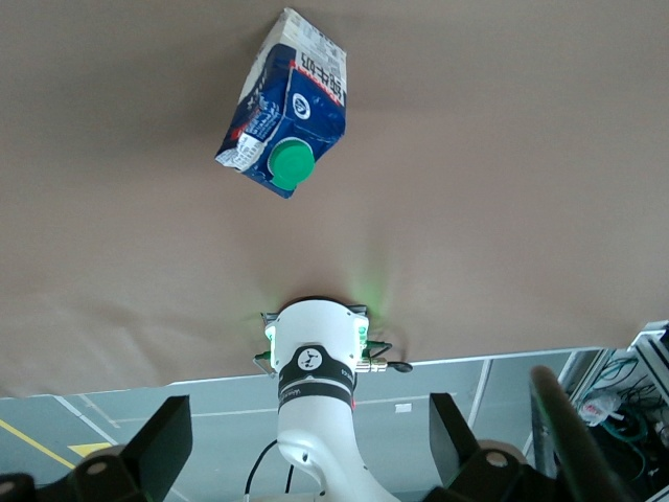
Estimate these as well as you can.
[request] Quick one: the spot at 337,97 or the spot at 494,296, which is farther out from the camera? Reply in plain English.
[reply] From the camera's viewpoint, the farther of the spot at 494,296 and the spot at 337,97 is the spot at 494,296.
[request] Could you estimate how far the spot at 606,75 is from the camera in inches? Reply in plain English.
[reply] In this image, the depth of the spot at 606,75 is roughly 17.7 inches.
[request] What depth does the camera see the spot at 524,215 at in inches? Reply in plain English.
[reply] The estimated depth of the spot at 524,215 from the camera is 23.0 inches.
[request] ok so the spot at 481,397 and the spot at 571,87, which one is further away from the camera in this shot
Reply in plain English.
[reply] Comparing the spot at 571,87 and the spot at 481,397, the more distant object is the spot at 481,397.
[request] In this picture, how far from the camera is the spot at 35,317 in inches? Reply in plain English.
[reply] In camera coordinates, the spot at 35,317 has a depth of 28.1 inches.
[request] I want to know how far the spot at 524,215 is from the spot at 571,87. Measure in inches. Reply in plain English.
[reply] The spot at 571,87 lies at a distance from the spot at 524,215 of about 7.3 inches.
